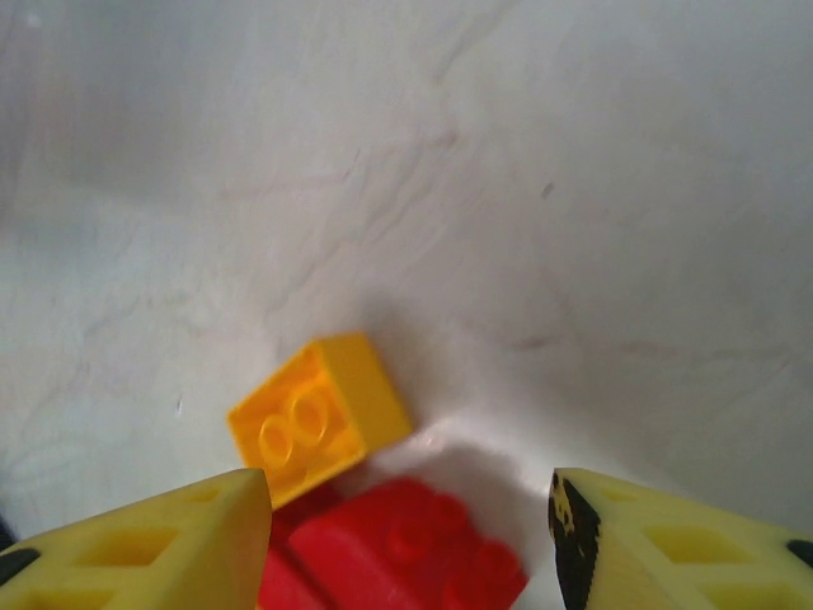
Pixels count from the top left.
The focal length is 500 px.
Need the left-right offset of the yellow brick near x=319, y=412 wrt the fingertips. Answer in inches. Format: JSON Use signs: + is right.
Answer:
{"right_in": -1}
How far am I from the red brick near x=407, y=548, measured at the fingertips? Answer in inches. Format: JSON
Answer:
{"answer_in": 1}
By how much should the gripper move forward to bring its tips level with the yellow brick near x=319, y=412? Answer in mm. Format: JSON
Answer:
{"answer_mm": 37}
